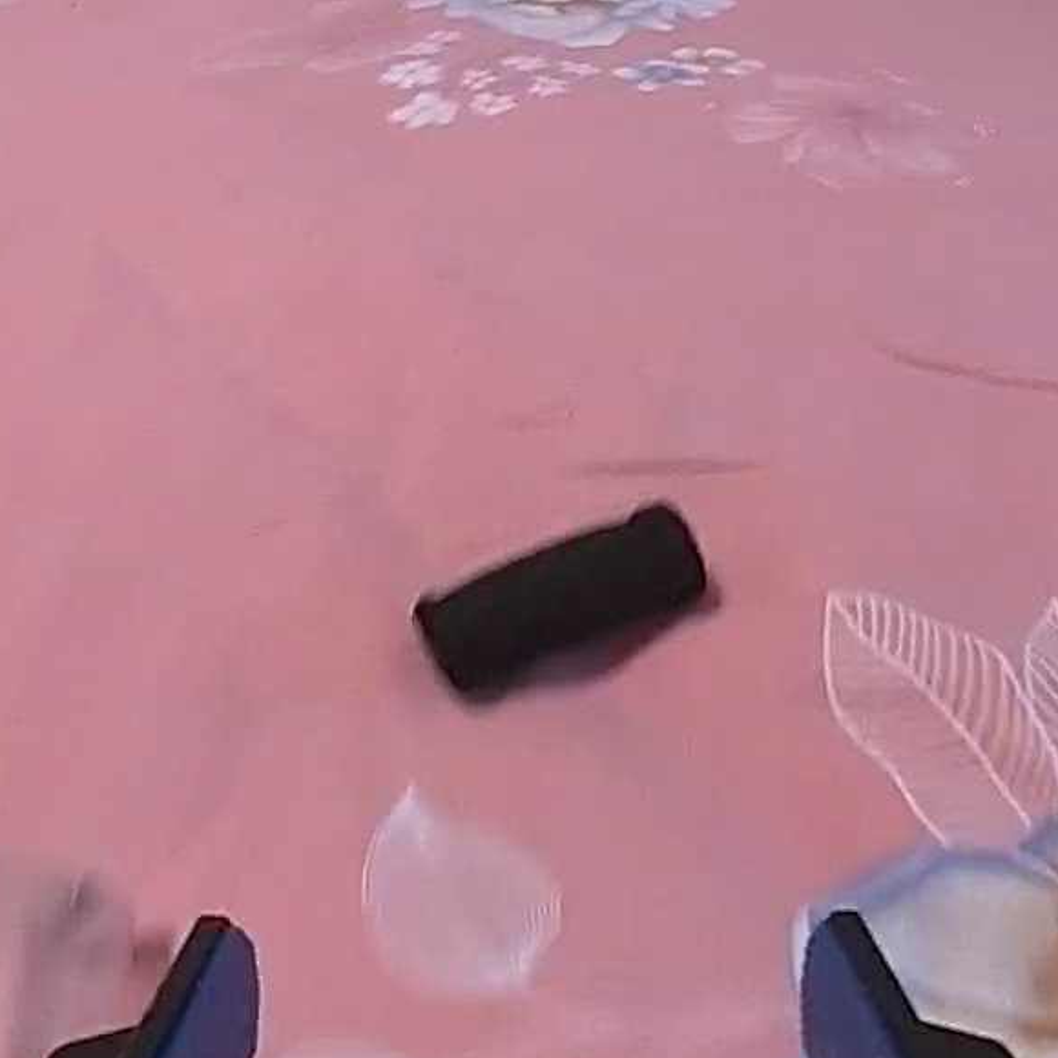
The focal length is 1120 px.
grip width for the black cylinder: 3 centimeters
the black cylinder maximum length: 9 centimeters
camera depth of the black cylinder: 33 centimeters
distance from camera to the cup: 29 centimeters
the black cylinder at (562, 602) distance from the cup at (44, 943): 18 centimeters
